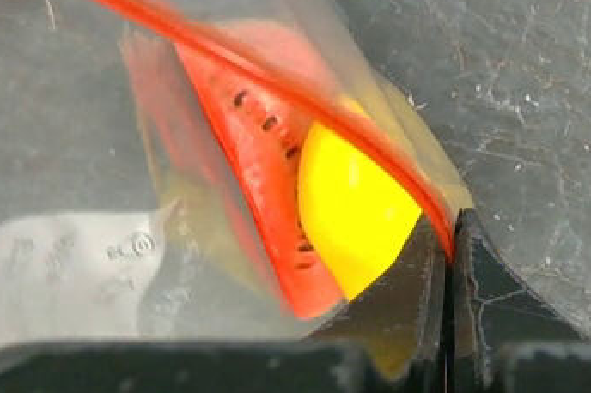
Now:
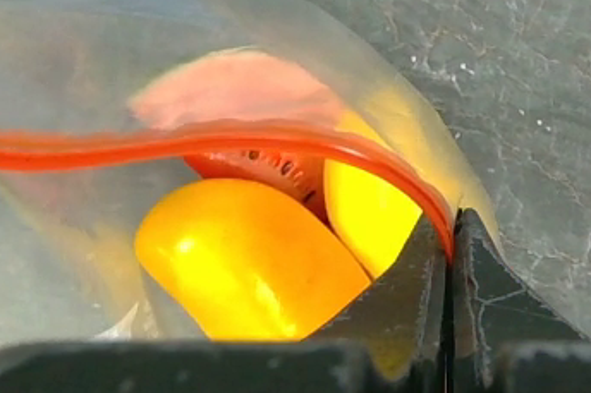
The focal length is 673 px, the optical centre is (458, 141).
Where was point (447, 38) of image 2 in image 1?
[513, 69]
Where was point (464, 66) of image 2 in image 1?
[529, 97]
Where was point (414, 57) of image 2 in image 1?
[479, 86]
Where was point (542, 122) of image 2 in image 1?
out of view
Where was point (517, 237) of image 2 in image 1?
[575, 275]
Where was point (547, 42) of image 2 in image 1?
out of view
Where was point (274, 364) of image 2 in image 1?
on the gripper
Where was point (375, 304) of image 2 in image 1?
on the gripper
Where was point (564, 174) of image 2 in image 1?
out of view
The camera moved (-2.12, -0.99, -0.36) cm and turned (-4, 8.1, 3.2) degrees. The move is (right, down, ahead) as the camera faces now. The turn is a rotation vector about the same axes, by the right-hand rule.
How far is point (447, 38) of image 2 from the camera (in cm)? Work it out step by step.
In image 1: (513, 69)
Lens distortion: small
Without the rotation = (513, 69) rotated by (4, -8.1, -3.2) degrees = (412, 21)
Disparity in x = 412 - 447 = -35 px
Pixels from centre = 412 - 458 = -46 px
Depth = (focal length × move right - pixels from centre × move ahead) / disparity = (673 × (-2.12) - (-46) × (-0.36)) / (-35) = (-1426.76 - 16.56) / (-35) = -1443.32 / (-35) = 41.2 cm
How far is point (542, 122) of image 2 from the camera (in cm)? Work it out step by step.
In image 1: out of view, so can't triangulate
Depth ≈ 42.7 cm
